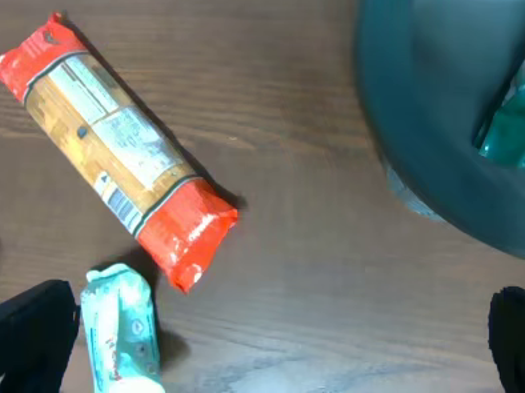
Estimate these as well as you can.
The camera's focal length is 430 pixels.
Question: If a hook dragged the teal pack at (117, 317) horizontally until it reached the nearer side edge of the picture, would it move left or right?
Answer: left

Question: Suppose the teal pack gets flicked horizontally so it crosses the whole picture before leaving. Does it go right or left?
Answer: right

